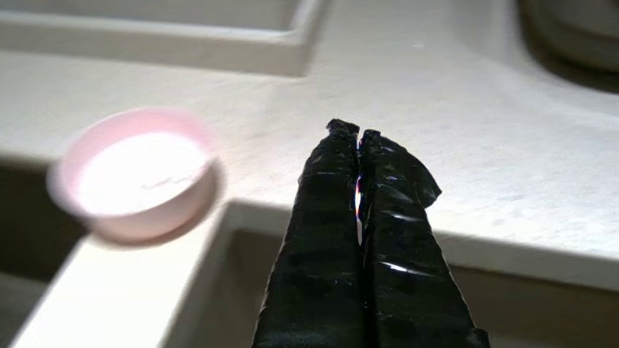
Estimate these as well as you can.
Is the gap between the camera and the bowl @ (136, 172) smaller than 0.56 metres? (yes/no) yes
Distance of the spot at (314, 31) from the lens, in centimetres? roughly 56 centimetres
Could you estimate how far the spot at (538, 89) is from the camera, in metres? roughly 0.48 metres
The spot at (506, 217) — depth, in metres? roughly 0.39 metres
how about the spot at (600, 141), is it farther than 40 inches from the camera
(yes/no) no
